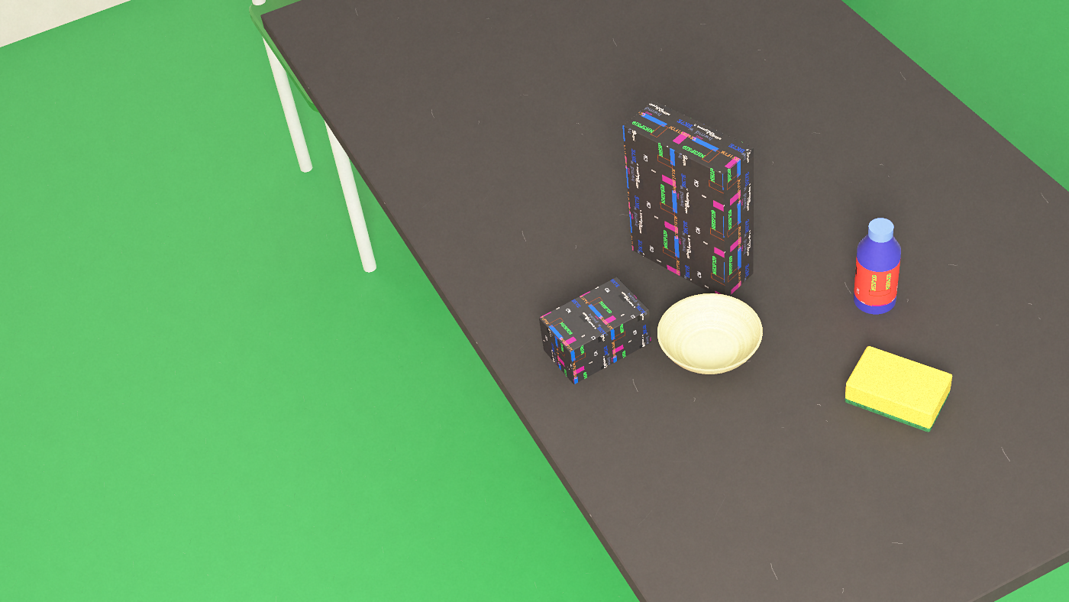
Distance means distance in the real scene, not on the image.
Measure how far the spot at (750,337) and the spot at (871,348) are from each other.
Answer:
Around 0.15 m.
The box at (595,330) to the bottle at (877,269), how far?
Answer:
Around 0.36 m.
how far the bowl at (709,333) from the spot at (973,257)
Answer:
Around 0.37 m.
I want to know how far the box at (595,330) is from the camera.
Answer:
Around 1.85 m.
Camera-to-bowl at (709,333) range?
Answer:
Around 1.91 m.
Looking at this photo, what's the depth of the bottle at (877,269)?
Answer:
Around 1.85 m.
